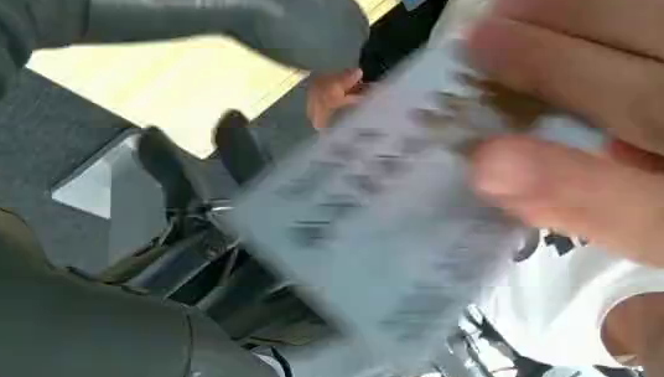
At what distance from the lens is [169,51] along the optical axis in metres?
0.454

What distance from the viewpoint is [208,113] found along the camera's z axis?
533mm

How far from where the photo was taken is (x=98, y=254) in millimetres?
1766

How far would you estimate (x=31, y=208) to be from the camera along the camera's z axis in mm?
1473
